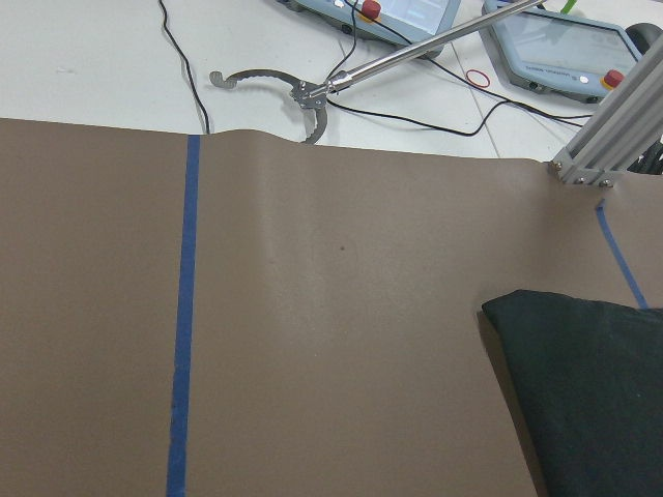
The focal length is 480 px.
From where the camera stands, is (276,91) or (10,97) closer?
(10,97)

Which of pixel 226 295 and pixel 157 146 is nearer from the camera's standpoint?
pixel 226 295

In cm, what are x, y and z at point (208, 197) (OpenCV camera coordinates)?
(-10.0, -4.4, 39.1)

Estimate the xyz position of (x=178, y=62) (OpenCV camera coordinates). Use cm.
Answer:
(-20.2, -24.9, 63.6)

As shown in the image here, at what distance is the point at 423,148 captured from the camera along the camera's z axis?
0.655m

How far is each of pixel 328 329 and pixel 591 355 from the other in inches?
8.36

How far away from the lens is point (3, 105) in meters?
0.532

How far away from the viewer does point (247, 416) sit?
0.998 ft

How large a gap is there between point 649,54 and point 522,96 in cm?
38.4

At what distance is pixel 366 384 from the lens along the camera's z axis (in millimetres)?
334

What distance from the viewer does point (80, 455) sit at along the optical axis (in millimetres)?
272

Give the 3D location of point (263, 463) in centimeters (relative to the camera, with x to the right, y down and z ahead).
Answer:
(-4.1, 12.8, 29.1)

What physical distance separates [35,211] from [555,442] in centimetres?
40.5

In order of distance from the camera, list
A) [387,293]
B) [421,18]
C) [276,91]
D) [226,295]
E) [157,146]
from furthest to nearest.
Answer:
[421,18]
[276,91]
[157,146]
[387,293]
[226,295]

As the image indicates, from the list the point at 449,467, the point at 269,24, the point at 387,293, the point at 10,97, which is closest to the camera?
the point at 449,467

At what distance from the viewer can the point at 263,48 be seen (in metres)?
0.693

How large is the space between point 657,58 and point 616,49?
590mm

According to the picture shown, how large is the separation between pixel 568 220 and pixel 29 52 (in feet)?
2.120

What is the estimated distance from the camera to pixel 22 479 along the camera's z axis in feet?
0.849

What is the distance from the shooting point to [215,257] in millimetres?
362

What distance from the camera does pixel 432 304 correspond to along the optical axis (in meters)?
0.383

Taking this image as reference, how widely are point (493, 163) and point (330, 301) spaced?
24.9 cm
